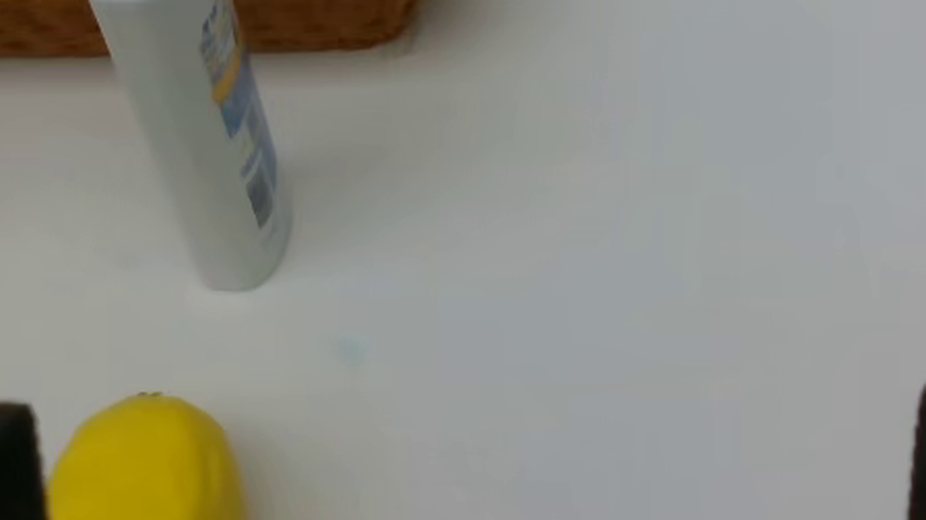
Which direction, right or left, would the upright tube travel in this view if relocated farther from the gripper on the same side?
left

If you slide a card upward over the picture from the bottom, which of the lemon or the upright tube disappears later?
the upright tube

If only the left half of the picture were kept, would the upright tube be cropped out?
no

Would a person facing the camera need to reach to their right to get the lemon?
yes

